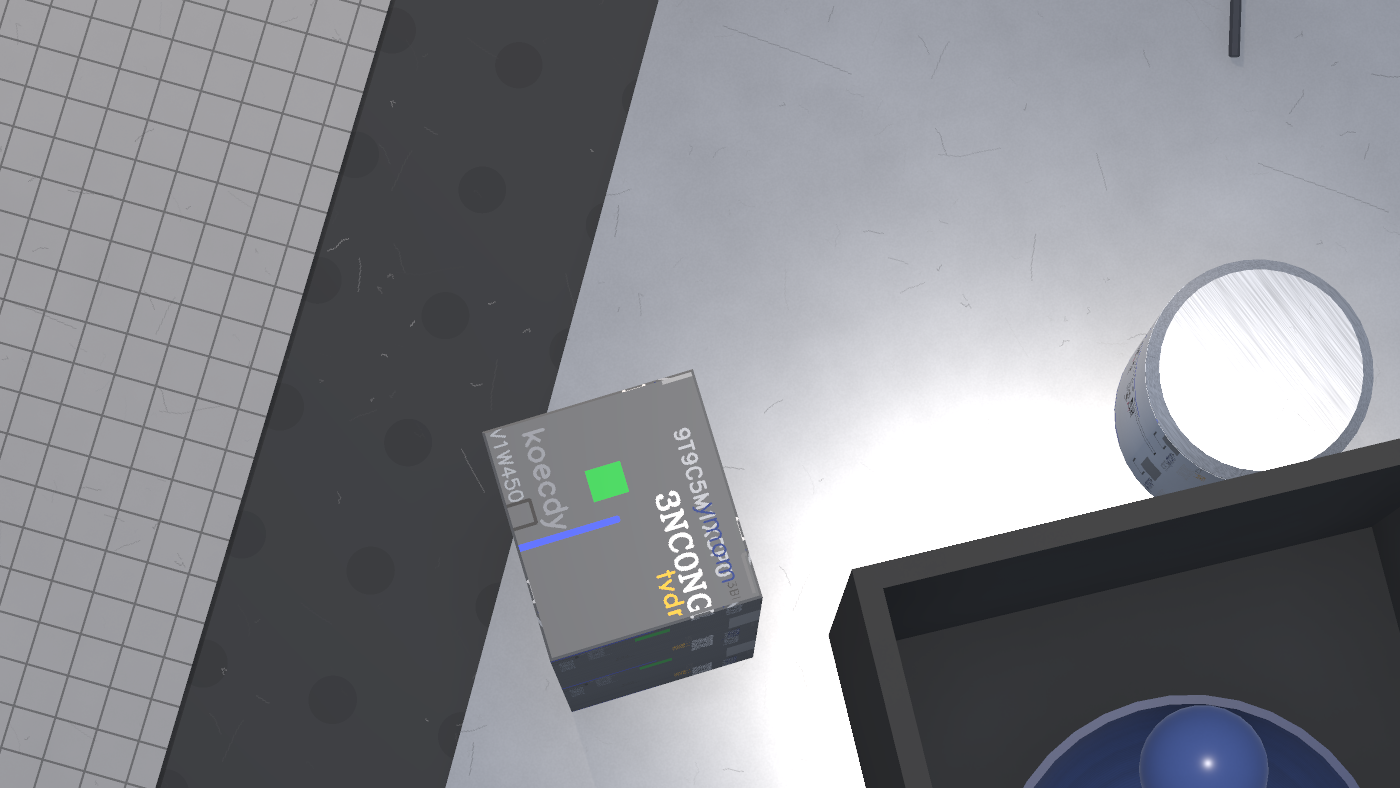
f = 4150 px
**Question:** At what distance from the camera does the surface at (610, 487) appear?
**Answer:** 4.0ft

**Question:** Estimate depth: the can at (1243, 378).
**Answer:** 4.4ft

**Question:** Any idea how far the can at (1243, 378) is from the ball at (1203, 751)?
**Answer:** 0.4ft

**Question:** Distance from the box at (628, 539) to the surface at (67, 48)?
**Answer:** 3.5ft

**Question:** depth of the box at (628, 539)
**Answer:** 4.0ft

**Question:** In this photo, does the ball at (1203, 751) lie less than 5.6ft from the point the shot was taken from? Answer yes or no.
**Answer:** yes

